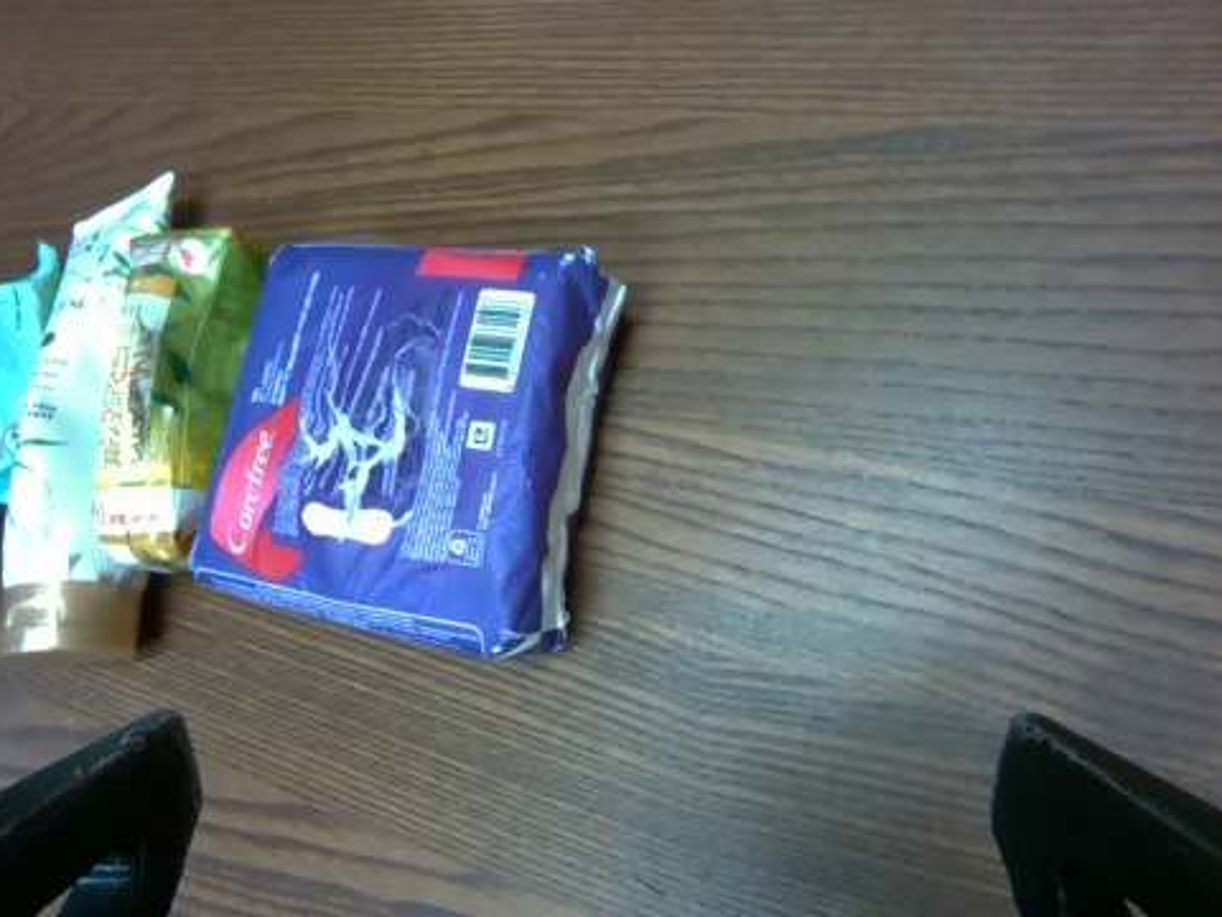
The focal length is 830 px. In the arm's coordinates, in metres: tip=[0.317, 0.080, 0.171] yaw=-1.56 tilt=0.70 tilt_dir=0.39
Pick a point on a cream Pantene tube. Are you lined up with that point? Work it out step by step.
Cream Pantene tube: pixel (70, 589)
Where the gripper would land if lowered straight down: (760, 680)
Offset right in the image ≈ -0.252 m
Offset up in the image ≈ 0.028 m
Image right, in the arm's axes = (cos(yaw), sin(yaw)) = (cos(-1.56), sin(-1.56)) = (0.011, -1.000)
Image up, in the arm's axes = (-sin(yaw), cos(yaw)) = (1.000, 0.011)
Move = offset right × image right + offset up × image up = -0.252 × (0.011, -1.000) + 0.028 × (1.000, 0.011) = (0.025, 0.252) m
Target = tip + move = (0.317, 0.080) + (0.025, 0.252) = (0.342, 0.332) m
Distance to move = √(0.025² + 0.252²) = 0.253 m
Lined up (within 0.02 m)? 0.253 ≥ 0.02, so no
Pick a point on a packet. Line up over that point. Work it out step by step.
Packet: pixel (199, 271)
Where the gripper would land if lowered straight down: (760, 680)
Offset right in the image ≈ -0.204 m
Offset up in the image ≈ 0.149 m
Image right, in the arm's axes = (cos(yaw), sin(yaw)) = (cos(-1.56), sin(-1.56)) = (0.011, -1.000)
Image up, in the arm's axes = (-sin(yaw), cos(yaw)) = (1.000, 0.011)
Move = offset right × image right + offset up × image up = -0.204 × (0.011, -1.000) + 0.149 × (1.000, 0.011) = (0.147, 0.206) m
Target = tip + move = (0.317, 0.080) + (0.147, 0.206) = (0.464, 0.286) m
Distance to move = √(0.147² + 0.206²) = 0.253 m
Already lined up (within 0.02 m)? 0.253 ≥ 0.02, so no
